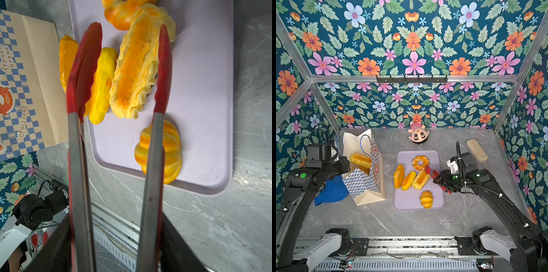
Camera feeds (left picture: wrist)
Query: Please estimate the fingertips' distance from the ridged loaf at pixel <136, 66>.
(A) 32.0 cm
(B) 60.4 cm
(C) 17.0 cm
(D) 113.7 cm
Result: (C) 17.0 cm
